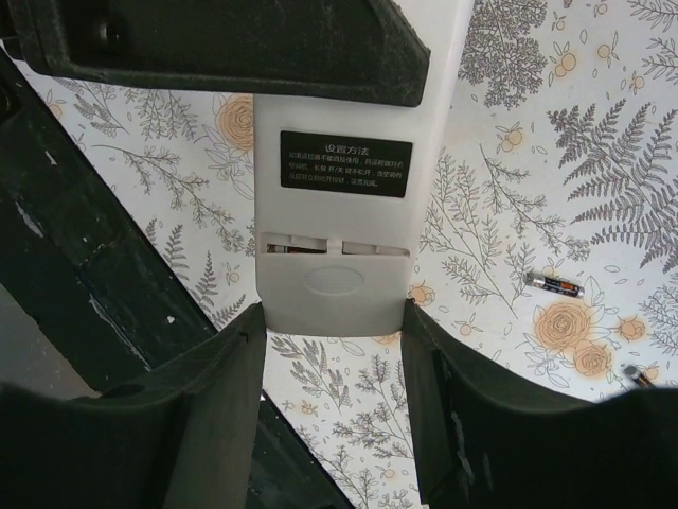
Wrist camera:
The battery at (540, 281) lies roughly 223 millimetres from the fingertips.
